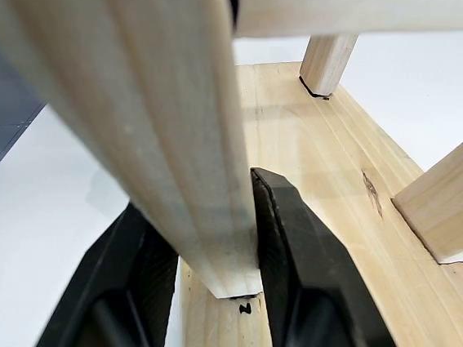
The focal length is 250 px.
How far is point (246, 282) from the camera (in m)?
0.092
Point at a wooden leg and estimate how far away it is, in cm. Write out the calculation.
Position in the image: (327, 53)
Opposite edges: (305, 53), (343, 67)
Apparent size = sqrt((343 - 305)^2 + (67 - 53)^2) = 40 px
True size ≈ 4.2 cm
Depth = focal length * true size / apparent size = 250 * 4.2 / 40 = 26.2 cm
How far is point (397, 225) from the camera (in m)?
0.141
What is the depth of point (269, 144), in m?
0.196
